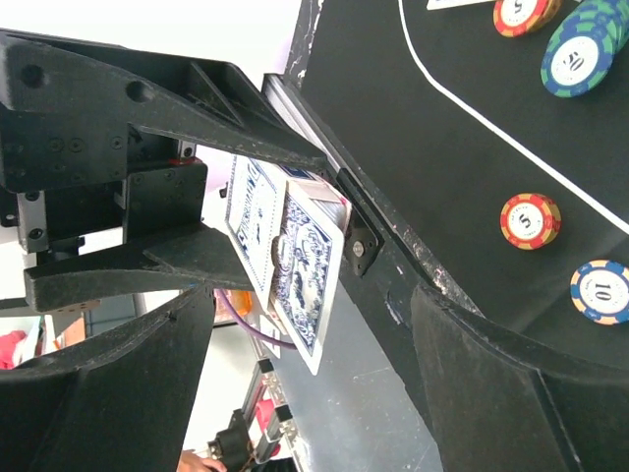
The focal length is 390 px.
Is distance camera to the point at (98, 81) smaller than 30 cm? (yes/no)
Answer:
Yes.
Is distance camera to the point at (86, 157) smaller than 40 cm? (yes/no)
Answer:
Yes.
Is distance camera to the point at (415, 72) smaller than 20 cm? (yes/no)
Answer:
No.
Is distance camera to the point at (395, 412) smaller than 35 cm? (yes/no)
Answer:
No.
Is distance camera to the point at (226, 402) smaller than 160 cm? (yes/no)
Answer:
No.
